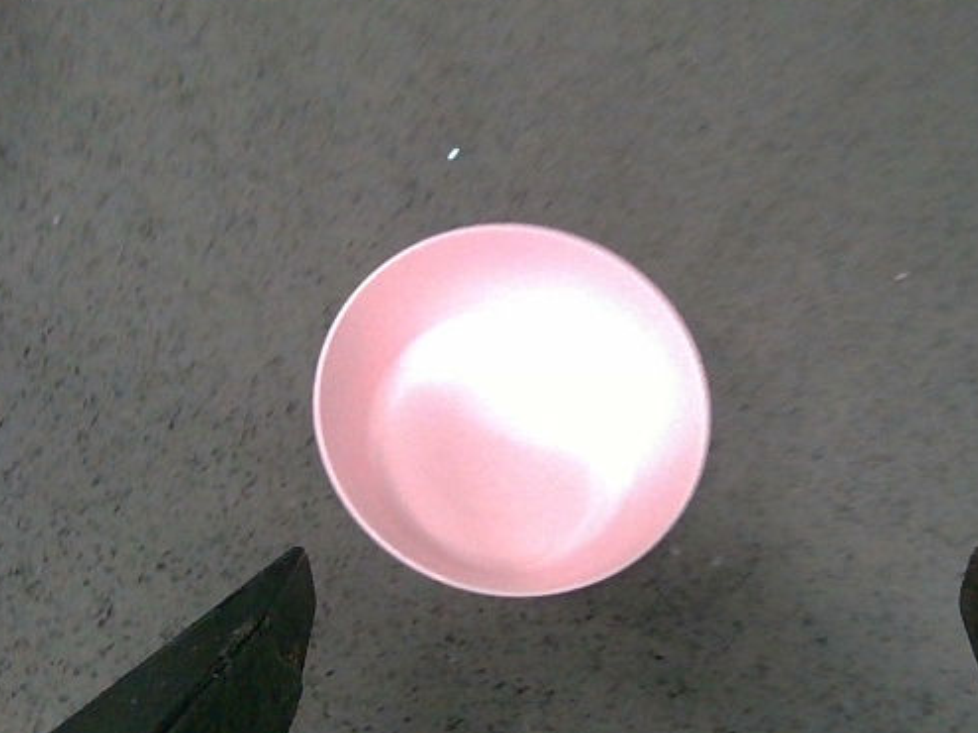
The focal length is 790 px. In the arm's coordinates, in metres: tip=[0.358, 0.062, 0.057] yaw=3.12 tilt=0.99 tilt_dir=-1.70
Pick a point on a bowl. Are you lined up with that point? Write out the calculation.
Bowl: at (511, 411)
Where the gripper would land if lowered straight down: (491, 694)
Error right in the picture ≈ 0.001 m
Error up in the picture ≈ 0.095 m
Picture right, in the arm's axes = (cos(yaw), sin(yaw)) = (cos(3.12), sin(3.12)) = (-1.000, 0.022)
Picture up, in the arm's axes = (-sin(yaw), cos(yaw)) = (-0.022, -1.000)
Move = error right × picture right + error up × picture up = 0.001 × (-1.000, 0.022) + 0.095 × (-0.022, -1.000) = (-0.003, -0.095) m
New position = tip + move = (0.358, 0.062) + (-0.003, -0.095) = (0.355, -0.033) m
Distance to move = √((-0.003)² + (-0.095)²) = 0.095 m
Lined up (within 0.02 m)? 0.095 ≥ 0.02, so no
